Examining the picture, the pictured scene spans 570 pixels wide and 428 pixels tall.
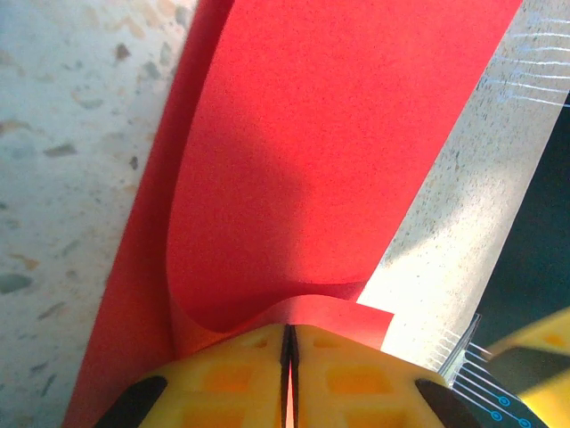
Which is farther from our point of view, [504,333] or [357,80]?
[504,333]

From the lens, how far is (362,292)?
0.450ft

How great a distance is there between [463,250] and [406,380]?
0.780 feet

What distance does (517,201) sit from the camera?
0.437 m

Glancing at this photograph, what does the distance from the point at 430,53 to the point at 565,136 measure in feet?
1.805

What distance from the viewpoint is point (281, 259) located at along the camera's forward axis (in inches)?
3.37

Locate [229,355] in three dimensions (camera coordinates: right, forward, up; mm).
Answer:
(-11, 71, -29)

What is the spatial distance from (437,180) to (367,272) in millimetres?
60

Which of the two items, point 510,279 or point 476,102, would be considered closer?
point 476,102

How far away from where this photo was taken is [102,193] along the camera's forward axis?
0.047 metres

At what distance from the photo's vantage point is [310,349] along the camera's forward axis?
73 mm

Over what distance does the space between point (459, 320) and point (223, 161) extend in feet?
1.425

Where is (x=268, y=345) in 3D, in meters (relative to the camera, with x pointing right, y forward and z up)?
(-0.004, 0.075, -0.029)

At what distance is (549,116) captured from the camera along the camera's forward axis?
0.368m

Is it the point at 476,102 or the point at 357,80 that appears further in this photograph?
the point at 476,102

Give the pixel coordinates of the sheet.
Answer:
(303, 152)

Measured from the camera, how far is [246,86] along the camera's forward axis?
0.059m

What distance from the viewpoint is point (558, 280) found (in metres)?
0.534
